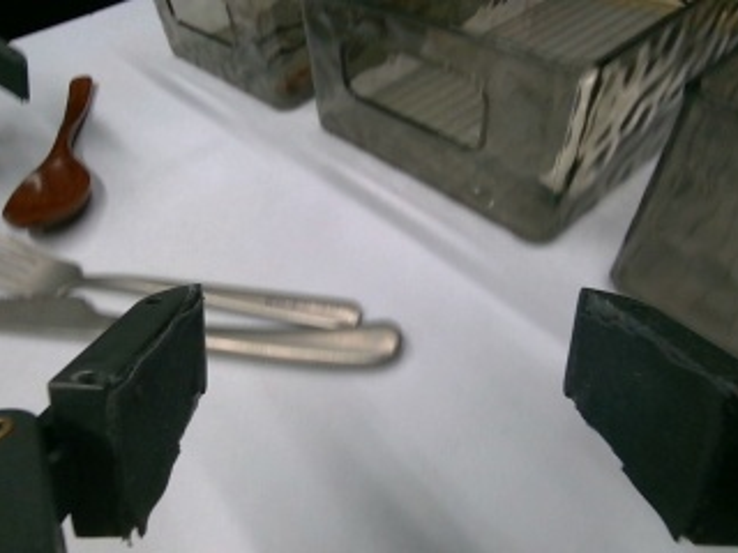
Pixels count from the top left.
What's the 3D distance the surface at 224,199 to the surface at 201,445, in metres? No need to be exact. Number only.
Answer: 0.13
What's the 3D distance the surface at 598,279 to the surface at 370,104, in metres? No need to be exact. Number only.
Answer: 0.13
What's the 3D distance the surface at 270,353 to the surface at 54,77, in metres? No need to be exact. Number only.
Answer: 0.34
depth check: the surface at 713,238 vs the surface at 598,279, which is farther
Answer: surface at 598,279
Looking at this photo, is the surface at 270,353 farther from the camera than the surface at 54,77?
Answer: nope
